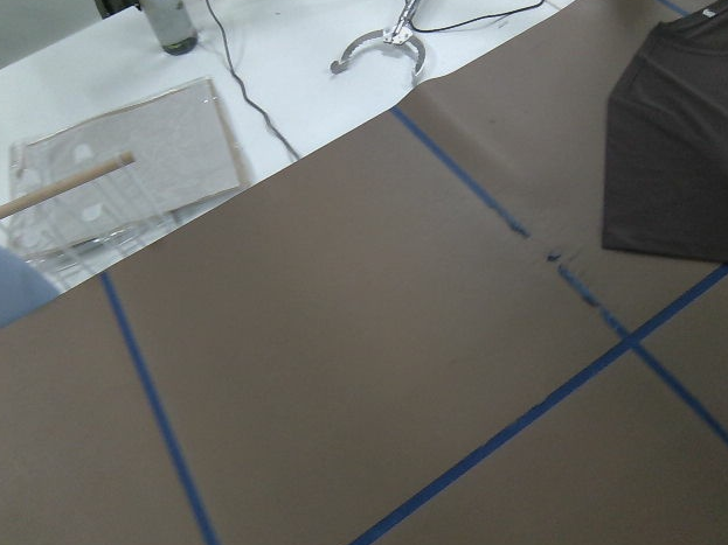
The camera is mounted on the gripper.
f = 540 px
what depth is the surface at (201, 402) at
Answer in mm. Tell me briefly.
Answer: 530 millimeters.
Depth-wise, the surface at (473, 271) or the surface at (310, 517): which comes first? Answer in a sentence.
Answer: The surface at (310, 517) is nearer.
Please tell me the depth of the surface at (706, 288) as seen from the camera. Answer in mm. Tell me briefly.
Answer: About 522 millimeters from the camera.
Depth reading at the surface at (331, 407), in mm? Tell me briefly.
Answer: 510 millimeters, roughly.
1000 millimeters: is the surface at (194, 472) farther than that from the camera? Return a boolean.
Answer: False
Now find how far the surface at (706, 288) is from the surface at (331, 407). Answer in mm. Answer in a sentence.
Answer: I'd say 378 millimeters.
